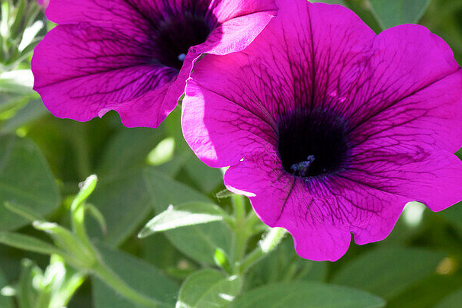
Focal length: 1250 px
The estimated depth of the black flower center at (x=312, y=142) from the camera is 28 cm.
